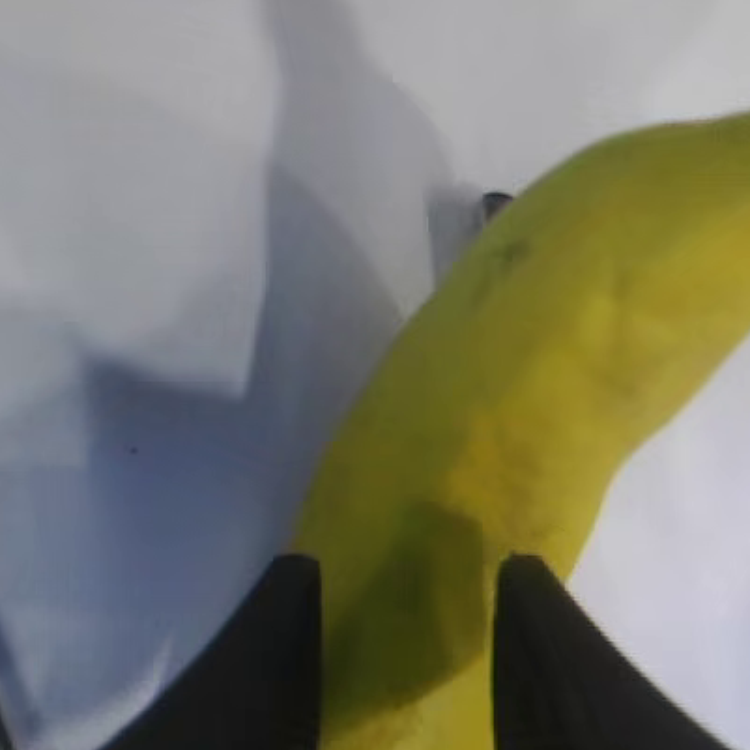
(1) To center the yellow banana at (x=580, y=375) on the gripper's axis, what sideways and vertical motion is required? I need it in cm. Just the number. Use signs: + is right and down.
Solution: (2.1, -3.3)
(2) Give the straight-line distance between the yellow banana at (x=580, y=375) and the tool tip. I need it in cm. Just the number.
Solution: 3.9
